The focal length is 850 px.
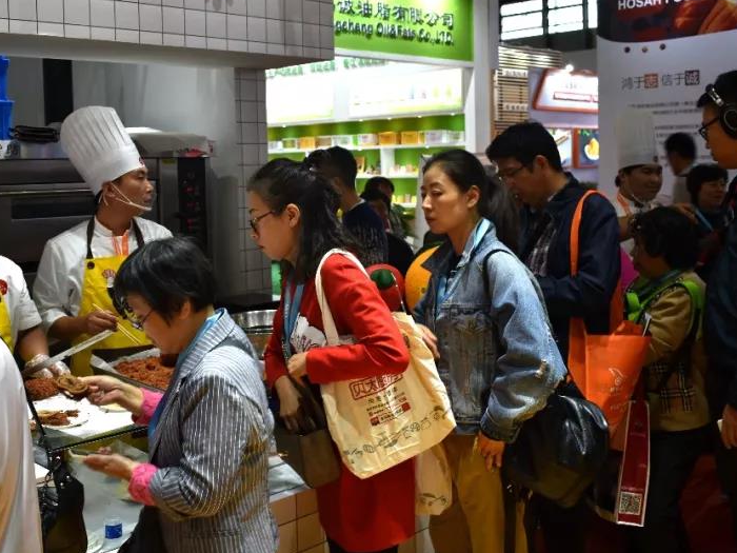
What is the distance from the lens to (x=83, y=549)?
6.30 feet

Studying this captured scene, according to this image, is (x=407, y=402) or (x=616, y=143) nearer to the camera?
(x=407, y=402)

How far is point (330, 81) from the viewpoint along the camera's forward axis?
12.1m

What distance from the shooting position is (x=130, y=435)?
2.45 m

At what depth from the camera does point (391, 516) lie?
248 cm

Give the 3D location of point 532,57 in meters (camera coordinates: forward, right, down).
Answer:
(12.15, 2.33, -3.12)

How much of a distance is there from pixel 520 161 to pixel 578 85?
35.5ft

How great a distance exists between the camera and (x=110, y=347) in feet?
11.5

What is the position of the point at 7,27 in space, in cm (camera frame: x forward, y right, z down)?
(348, -152, -105)

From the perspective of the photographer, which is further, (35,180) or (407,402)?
(35,180)

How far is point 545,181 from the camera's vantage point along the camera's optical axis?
331cm

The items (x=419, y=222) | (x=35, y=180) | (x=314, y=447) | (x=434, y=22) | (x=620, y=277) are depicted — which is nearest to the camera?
(x=314, y=447)

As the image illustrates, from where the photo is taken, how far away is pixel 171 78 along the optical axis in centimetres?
573

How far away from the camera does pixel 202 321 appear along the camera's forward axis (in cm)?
196

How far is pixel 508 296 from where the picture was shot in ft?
8.58

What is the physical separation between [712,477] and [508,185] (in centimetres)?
161

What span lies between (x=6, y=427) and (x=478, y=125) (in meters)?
9.49

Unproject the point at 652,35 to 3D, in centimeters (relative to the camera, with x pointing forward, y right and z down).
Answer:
(620, 204, -174)

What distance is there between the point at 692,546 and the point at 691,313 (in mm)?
1155

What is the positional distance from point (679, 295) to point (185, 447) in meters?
2.12

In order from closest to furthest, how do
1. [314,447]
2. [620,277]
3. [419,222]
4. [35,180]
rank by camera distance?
[314,447] < [620,277] < [35,180] < [419,222]

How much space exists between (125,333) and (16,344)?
43 centimetres
